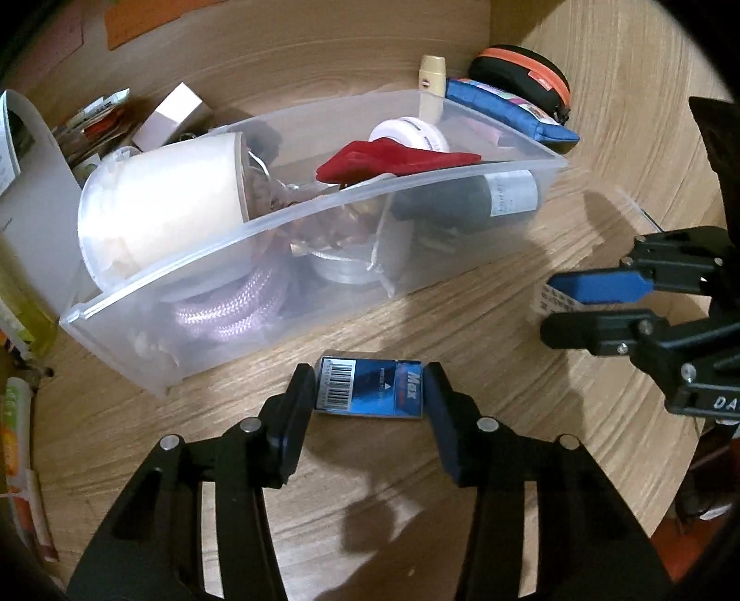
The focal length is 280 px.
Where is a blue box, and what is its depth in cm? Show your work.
Location: (368, 387)
Edge pixels: (368, 417), (371, 358)
Apparent size = √((371 − 368)² + (417 − 358)²) = 59 px
Actual size ≈ 2.6 cm
Distance from the camera = focal length × actual size / apparent size = 280 × 2.6 / 59 = 12.3 cm
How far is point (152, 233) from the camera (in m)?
0.072
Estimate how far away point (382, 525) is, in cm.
8.7
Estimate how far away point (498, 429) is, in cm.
7.0
